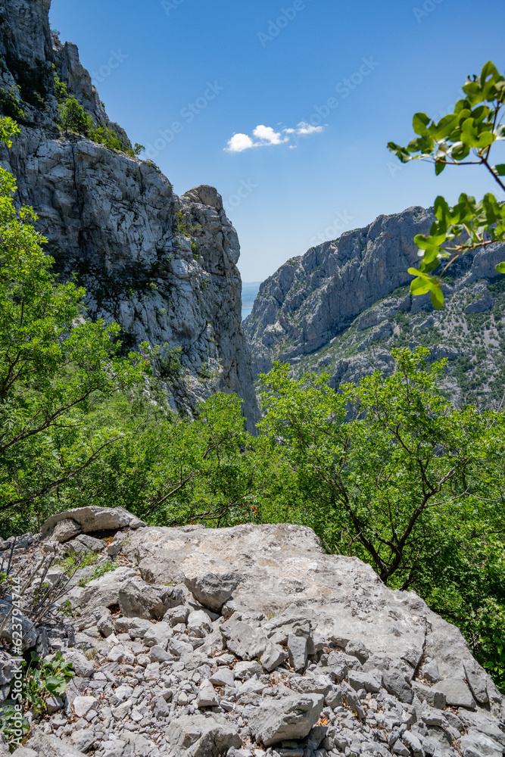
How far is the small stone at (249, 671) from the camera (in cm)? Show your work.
Opposite edges: (233, 671), (262, 669)
True size ≈ 31.1 cm
Apparent size = √((262 − 233)² + (671 − 669)²) = 29 px
Focal length ≈ 360 px
Distance from the camera = focal length × true size ÷ apparent size = 360 × 31.1 ÷ 29 = 386.1 cm
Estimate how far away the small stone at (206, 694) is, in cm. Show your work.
Opposite edges: (207, 679), (207, 706)
True size ≈ 26.0 cm
Apparent size = 706 − 679 = 27 px
Distance from the camera = focal length × true size ÷ apparent size = 360 × 26.0 ÷ 27 = 346.7 cm
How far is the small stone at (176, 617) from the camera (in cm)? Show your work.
Opposite edges: (162, 619), (190, 611)
True size ≈ 38.5 cm
Apparent size = √((190 − 162)² + (619 − 611)²) = 29 px
Distance from the camera = focal length × true size ÷ apparent size = 360 × 38.5 ÷ 29 = 477.9 cm
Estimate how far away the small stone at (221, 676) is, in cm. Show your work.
Opposite edges: (208, 678), (234, 678)
True size ≈ 26.1 cm
Apparent size = 234 − 208 = 26 px
Distance from the camera = focal length × true size ÷ apparent size = 360 × 26.1 ÷ 26 = 361.4 cm
